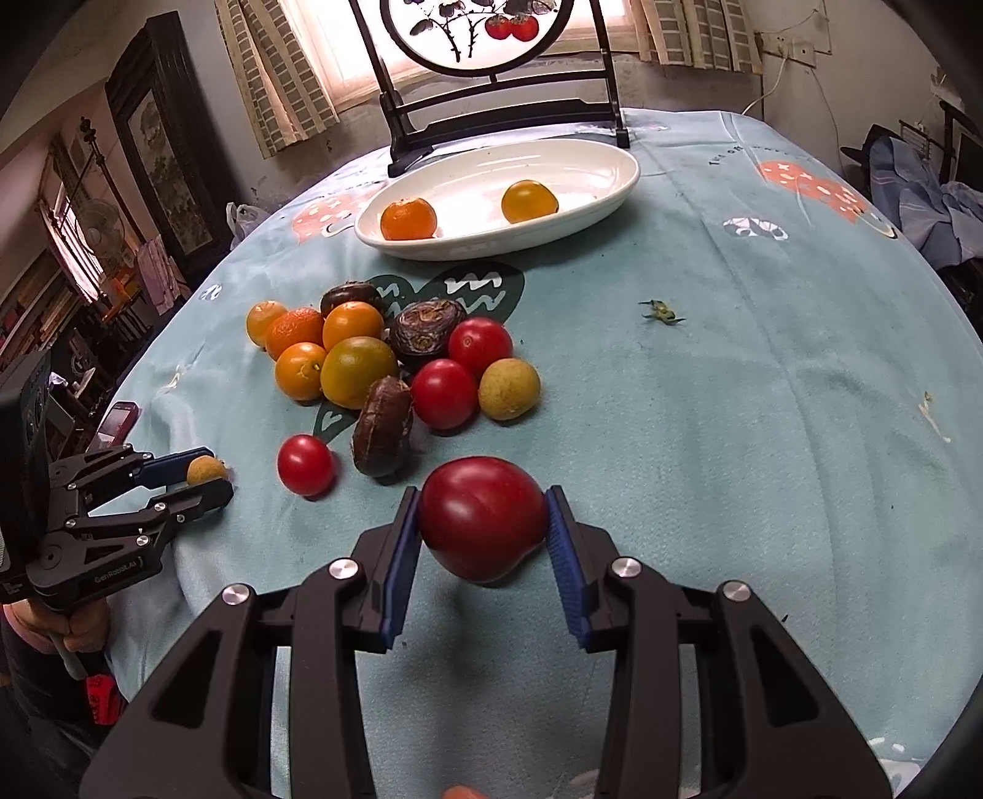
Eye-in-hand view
[INFO] grip width for the small yellow fruit at [510, 386]: 26 mm
[INFO] the red tomato at [483, 517] depth value: 100 mm
[INFO] the small yellow fruit at [510, 386] or the white oval plate farther away: the white oval plate
[INFO] dist the small yellow fruit at [510, 386] to the white oval plate at [591, 176]: 272 mm
